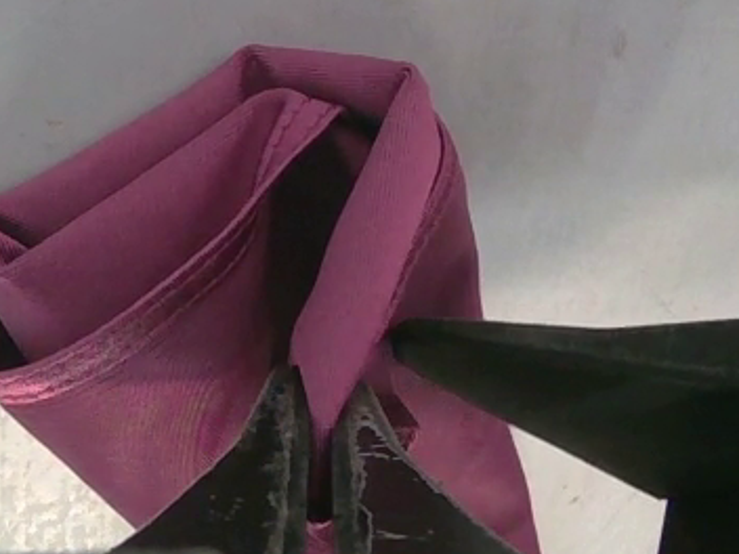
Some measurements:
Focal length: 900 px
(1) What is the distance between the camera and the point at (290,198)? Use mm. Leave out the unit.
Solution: 157
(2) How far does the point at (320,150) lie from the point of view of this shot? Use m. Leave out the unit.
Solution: 0.155
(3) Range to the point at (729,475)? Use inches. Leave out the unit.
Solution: 7.4
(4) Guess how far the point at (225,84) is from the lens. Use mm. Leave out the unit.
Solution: 155
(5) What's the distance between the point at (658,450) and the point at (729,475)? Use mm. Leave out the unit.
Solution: 16
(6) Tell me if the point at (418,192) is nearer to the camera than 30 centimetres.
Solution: yes
